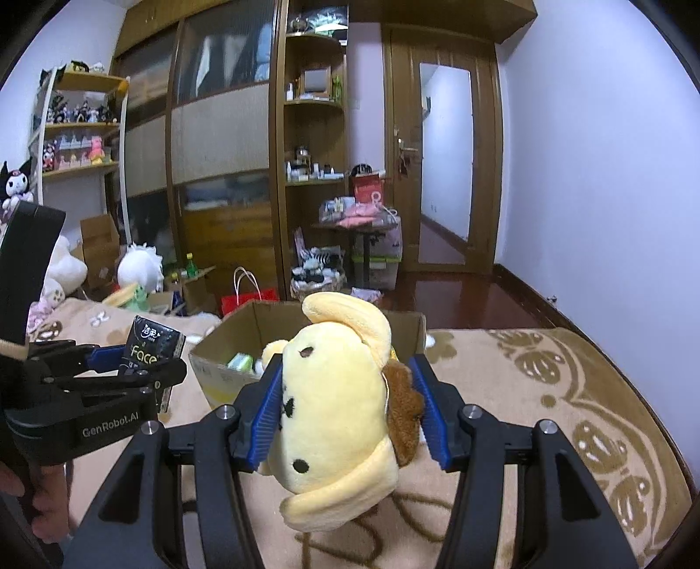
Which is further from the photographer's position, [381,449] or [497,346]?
[497,346]

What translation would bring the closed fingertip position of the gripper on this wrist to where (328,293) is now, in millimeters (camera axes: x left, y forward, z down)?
(11, 4, -35)

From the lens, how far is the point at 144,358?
0.482 ft

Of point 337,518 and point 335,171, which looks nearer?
point 337,518

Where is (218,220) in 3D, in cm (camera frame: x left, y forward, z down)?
(76.2, 141.6, -41.3)

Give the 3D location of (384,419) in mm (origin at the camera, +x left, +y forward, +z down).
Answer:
(-13, 93, 48)

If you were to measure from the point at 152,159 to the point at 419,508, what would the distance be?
1900 mm

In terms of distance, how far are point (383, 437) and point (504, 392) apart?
31.1 centimetres

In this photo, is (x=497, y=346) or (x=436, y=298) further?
(x=436, y=298)

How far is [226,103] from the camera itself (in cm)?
106.8

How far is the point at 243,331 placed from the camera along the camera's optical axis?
352 mm

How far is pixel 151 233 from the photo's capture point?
1473mm

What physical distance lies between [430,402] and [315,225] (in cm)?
124.8

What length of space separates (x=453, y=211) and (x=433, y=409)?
6.721ft

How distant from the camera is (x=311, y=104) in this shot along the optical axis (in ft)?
3.724

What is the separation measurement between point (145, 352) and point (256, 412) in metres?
0.136

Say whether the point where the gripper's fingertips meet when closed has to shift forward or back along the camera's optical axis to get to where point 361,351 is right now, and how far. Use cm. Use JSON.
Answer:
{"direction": "back", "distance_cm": 2.2}

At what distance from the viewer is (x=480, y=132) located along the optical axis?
1.577 m

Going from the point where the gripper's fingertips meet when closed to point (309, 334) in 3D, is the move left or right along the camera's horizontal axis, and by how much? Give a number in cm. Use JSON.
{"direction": "left", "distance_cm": 1.8}

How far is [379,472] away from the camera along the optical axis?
8.2cm

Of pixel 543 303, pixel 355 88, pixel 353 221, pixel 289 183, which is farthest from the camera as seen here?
pixel 355 88

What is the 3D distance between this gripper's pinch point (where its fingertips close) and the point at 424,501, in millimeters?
189

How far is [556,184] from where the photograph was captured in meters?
1.127

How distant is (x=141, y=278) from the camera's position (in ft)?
2.903

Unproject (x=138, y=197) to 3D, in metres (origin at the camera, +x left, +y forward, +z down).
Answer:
(1.389, 1.305, -0.617)

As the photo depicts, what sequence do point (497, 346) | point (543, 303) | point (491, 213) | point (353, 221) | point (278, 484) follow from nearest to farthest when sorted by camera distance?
point (278, 484) → point (497, 346) → point (353, 221) → point (543, 303) → point (491, 213)

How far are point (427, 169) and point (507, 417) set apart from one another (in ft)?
6.105
